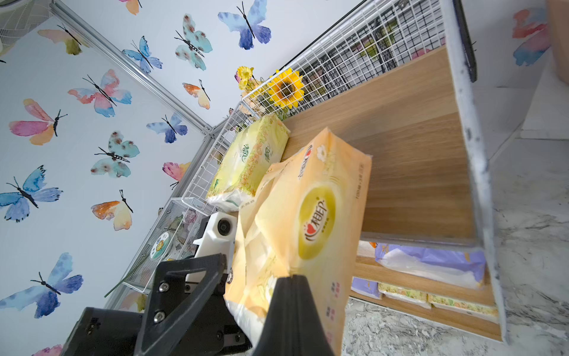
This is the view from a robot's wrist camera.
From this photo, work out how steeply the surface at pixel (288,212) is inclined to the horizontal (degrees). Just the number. 6
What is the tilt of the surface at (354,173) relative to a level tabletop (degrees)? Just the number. 74
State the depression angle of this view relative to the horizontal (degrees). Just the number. 33
